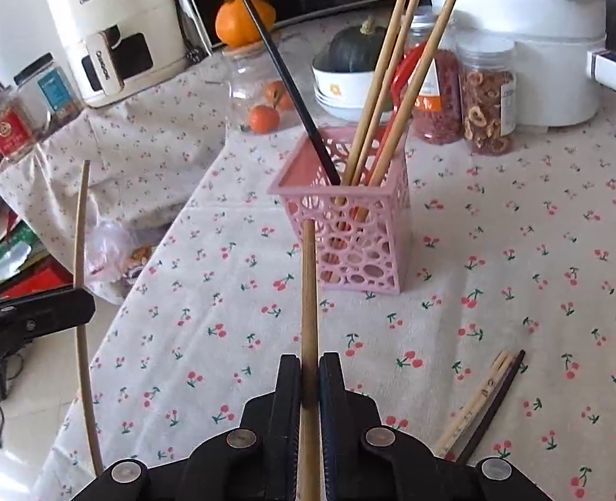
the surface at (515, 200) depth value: 12 inches.
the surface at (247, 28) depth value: 16 inches.
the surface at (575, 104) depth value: 12 inches.
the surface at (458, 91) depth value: 13 inches.
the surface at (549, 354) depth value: 8 inches.
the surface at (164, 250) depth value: 15 inches.
